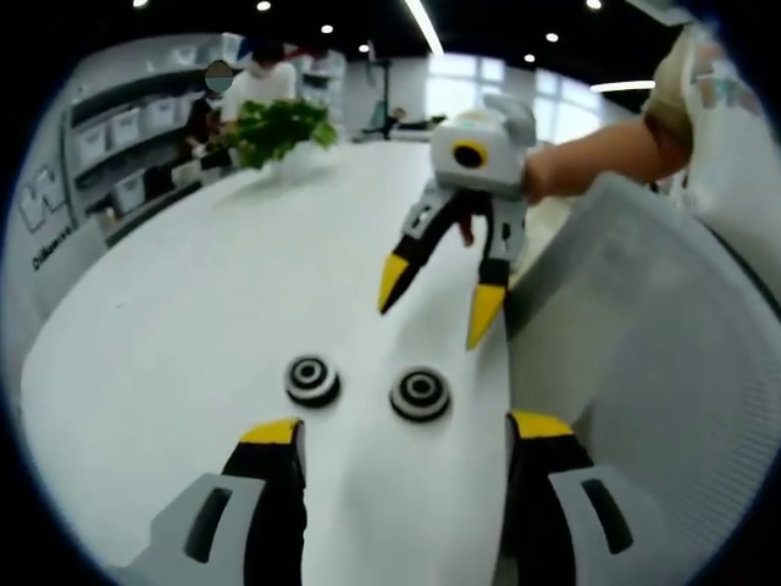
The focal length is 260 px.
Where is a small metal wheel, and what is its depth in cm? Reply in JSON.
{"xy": [419, 393], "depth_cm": 17.7}
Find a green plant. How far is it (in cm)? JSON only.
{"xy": [270, 131], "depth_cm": 55.3}
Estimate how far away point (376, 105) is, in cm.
157.0
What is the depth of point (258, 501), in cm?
4.8
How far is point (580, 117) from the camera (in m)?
3.030
